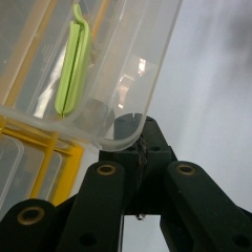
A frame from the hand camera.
From the viewpoint of this photo, pixel (184, 22) is 378 millimetres away.
The picture puts pixel (208, 171) at a depth of 331 millimetres.
Of pixel (67, 151) and pixel (201, 149), the lower depth value goes to pixel (67, 151).
Along the optical axis, pixel (189, 120) is offset behind pixel (136, 175) by 261 millimetres.
The distance between the lens and pixel (129, 240) is 312 millimetres.
